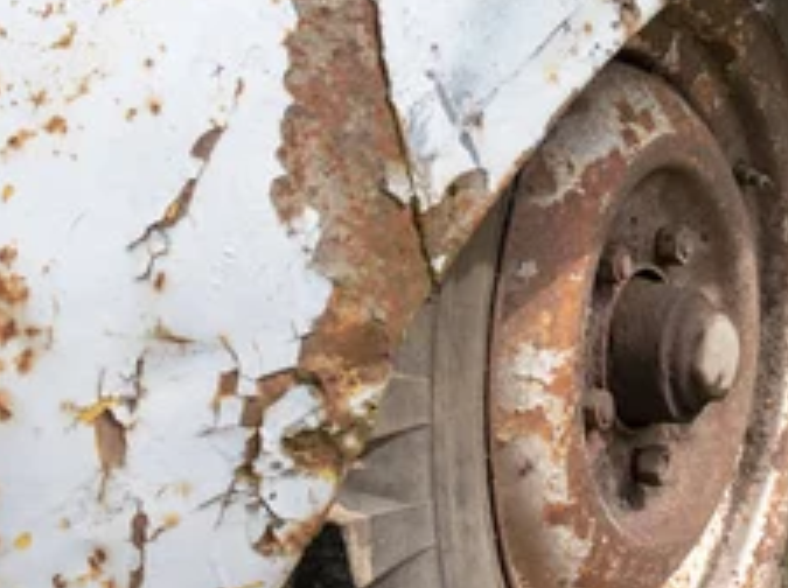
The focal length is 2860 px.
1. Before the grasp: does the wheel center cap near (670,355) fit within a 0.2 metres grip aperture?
Yes
